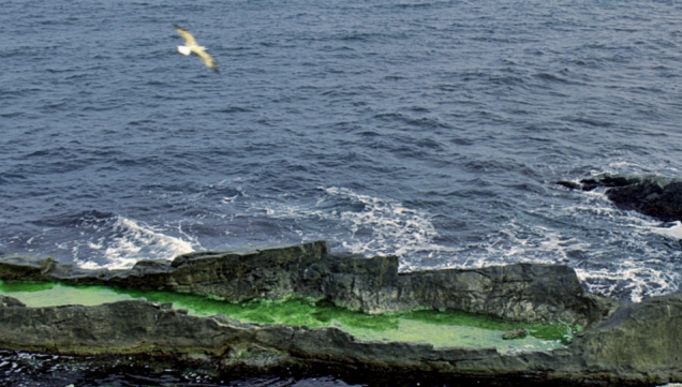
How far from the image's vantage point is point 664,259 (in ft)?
80.8

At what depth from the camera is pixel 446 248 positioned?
1050 inches

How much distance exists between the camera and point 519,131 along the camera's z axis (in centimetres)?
3775

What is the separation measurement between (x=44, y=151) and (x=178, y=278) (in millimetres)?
16205

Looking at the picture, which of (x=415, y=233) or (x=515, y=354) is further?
(x=415, y=233)

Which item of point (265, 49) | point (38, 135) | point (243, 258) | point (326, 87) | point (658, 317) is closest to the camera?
point (658, 317)

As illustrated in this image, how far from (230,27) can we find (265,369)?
145 ft

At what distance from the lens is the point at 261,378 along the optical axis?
19570 millimetres

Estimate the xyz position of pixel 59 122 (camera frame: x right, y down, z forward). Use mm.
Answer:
(-13380, -3414, 40393)

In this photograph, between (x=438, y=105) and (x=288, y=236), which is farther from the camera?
(x=438, y=105)

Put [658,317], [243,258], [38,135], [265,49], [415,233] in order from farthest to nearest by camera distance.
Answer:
[265,49]
[38,135]
[415,233]
[243,258]
[658,317]

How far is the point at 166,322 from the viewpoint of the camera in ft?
68.6

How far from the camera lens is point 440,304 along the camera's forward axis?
21.7 meters

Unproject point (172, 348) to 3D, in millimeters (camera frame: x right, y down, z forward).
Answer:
(-4118, 3822, 20681)

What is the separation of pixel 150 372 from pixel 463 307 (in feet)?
26.2

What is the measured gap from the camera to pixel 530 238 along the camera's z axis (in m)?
26.8

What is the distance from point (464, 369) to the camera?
63.0ft

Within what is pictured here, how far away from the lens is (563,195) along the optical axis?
30076 millimetres

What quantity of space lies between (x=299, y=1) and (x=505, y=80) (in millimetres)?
29889

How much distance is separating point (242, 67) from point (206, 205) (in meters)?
21.0

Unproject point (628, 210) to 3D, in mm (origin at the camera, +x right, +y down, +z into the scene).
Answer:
(10292, 620, 28356)

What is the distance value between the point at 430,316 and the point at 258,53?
35002 millimetres

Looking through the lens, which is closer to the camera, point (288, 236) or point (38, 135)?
point (288, 236)
